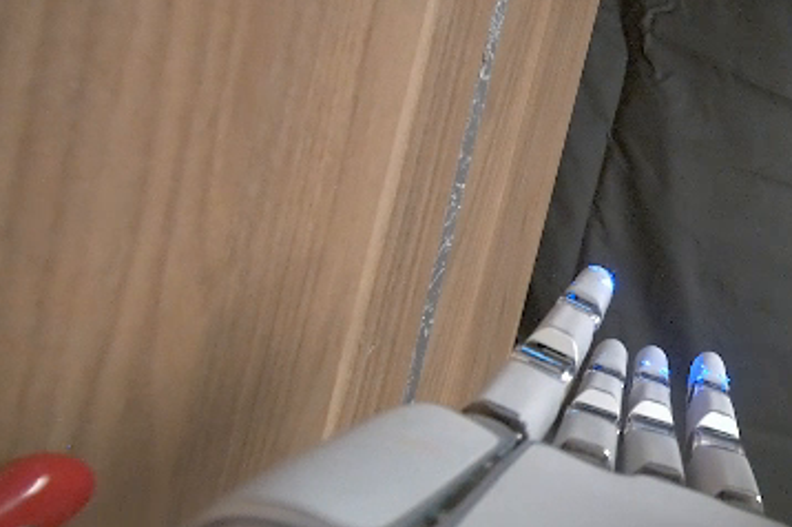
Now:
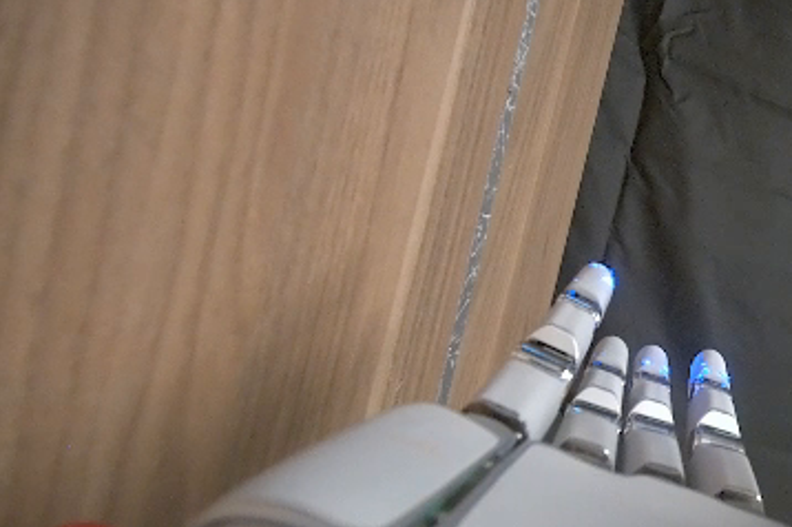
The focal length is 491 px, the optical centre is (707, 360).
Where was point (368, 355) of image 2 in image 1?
[339, 317]
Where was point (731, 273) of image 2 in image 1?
[711, 254]
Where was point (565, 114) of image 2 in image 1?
[543, 87]
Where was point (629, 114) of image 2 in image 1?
[610, 91]
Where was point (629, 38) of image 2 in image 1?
[611, 14]
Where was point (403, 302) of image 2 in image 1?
[375, 266]
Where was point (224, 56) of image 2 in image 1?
[186, 5]
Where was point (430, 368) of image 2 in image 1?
[403, 336]
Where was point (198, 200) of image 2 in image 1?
[161, 147]
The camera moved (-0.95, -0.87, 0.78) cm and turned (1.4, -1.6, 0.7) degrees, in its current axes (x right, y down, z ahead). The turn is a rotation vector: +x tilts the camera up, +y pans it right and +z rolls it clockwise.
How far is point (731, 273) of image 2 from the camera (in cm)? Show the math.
Same point in image 1: (711, 254)
Lens distortion: small
Without the rotation = (711, 254) rotated by (-1.4, 1.6, -0.7) degrees = (723, 266)
Shift in x = 723 - 731 = -8 px, too small to triangulate
Depth ≈ 61.1 cm
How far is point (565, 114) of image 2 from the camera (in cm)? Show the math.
Same point in image 1: (543, 87)
Lens distortion: small, but non-square pixels can throw off triangulation
Depth ≈ 44.9 cm
